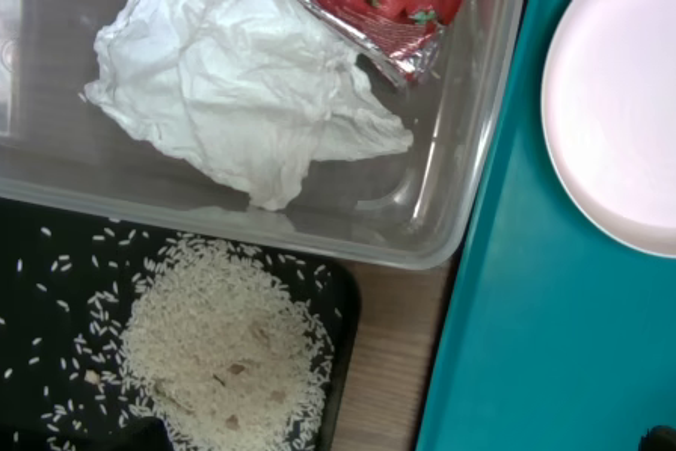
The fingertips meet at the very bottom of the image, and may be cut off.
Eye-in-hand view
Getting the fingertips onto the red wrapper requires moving 1 cm to the left, 8 cm up and 22 cm forward.
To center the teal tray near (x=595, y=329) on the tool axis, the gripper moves 12 cm to the right and 10 cm down.
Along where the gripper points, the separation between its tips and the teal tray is 20 cm.
